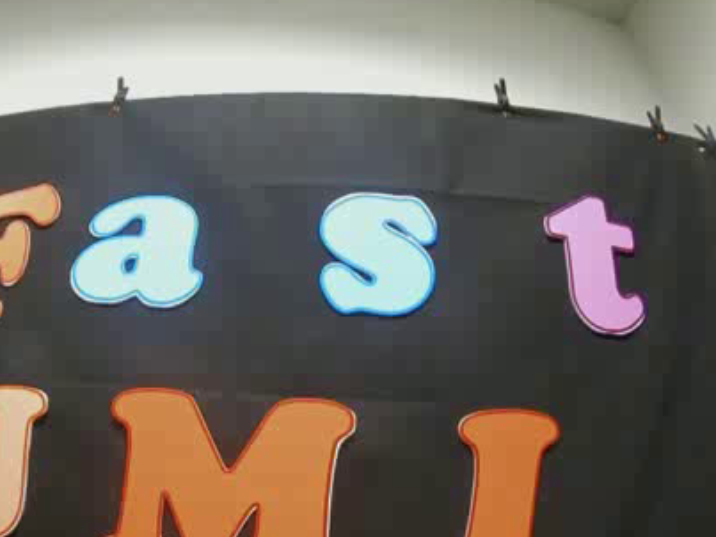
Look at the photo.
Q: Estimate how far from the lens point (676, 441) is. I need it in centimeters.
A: About 85.2cm.
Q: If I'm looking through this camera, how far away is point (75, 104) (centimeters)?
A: About 108.6cm.
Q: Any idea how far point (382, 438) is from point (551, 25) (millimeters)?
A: About 1809mm.
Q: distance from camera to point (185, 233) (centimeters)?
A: About 92.2cm.
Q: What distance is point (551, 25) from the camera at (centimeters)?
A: About 185.9cm.
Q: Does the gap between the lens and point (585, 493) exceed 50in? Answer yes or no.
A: No.
